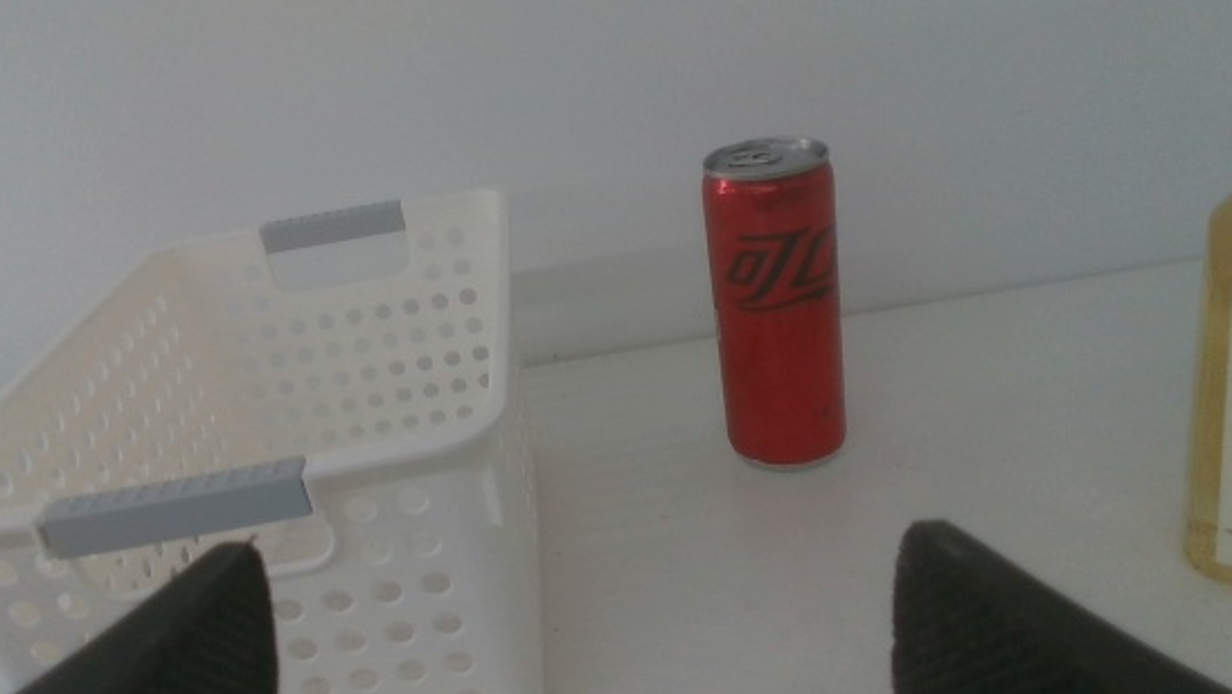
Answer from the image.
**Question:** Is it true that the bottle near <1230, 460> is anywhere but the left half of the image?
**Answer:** yes

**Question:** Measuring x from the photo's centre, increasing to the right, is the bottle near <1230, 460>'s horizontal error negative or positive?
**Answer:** positive

